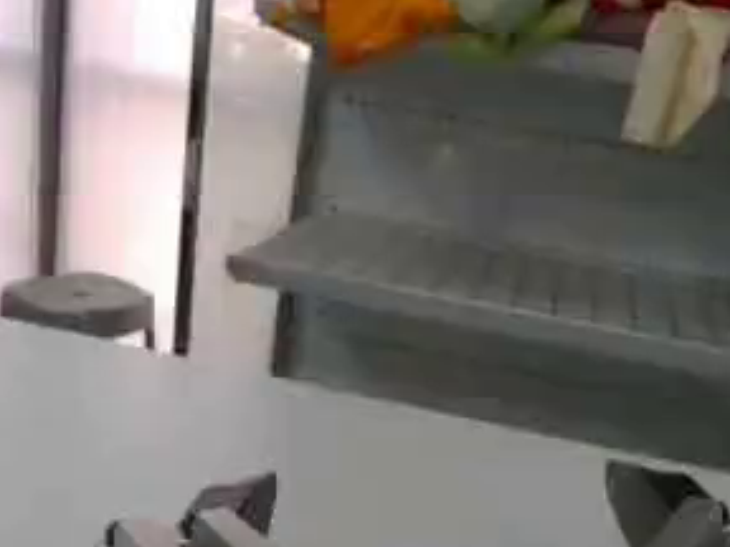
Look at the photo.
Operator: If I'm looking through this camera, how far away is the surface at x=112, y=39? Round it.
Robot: 190 cm.
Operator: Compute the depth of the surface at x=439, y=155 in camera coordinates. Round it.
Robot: 151 cm.
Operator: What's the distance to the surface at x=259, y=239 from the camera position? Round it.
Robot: 146 cm.
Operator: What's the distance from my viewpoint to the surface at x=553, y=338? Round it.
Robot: 114 cm.
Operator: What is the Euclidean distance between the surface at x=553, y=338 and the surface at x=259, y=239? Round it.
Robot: 56 cm.
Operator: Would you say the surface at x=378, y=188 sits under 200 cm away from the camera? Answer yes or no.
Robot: Yes.
